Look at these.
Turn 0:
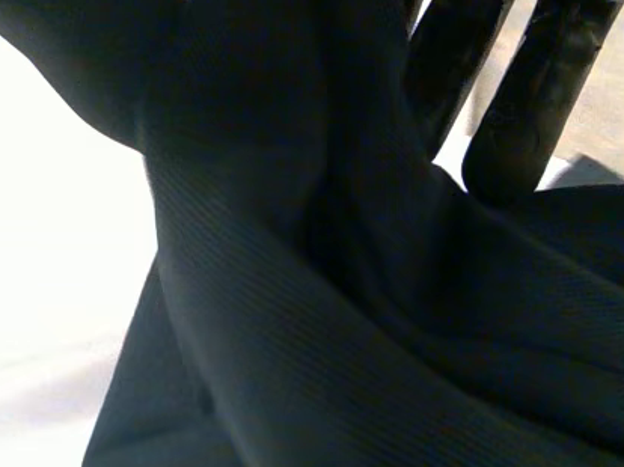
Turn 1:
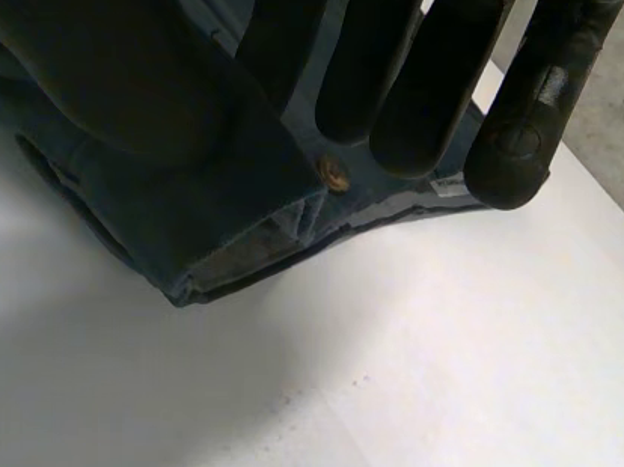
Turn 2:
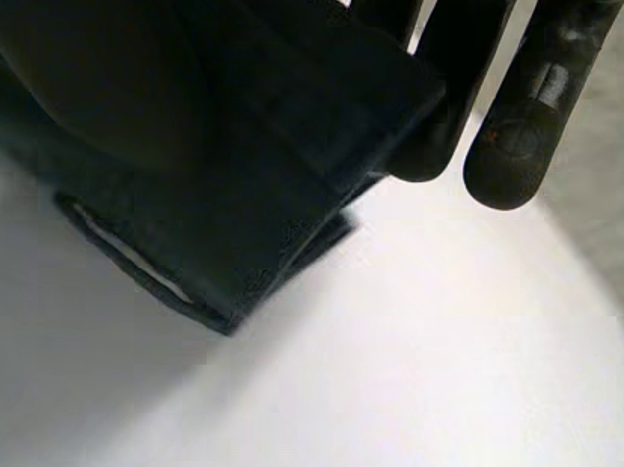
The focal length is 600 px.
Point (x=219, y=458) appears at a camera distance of 20.5 cm.
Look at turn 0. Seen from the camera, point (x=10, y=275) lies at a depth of 63.9 cm.
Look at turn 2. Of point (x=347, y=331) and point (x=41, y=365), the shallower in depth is point (x=41, y=365).
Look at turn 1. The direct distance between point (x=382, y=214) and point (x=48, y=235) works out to 17.2 cm.
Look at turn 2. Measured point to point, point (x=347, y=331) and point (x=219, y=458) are 10.3 cm apart.
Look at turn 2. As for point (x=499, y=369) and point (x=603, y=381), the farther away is point (x=603, y=381).
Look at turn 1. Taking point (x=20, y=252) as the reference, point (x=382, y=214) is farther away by 13.5 cm.
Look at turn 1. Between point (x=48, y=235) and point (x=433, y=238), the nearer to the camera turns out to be point (x=48, y=235).
